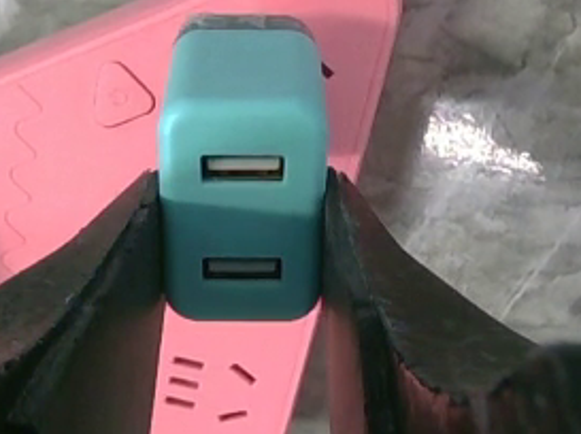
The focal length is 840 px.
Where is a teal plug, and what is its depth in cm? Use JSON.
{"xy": [245, 109], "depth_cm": 12.3}
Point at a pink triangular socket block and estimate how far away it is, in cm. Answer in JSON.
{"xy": [47, 128], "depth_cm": 19.1}
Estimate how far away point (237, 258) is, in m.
0.129
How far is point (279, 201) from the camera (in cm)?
12.7
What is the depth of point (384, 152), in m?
0.216
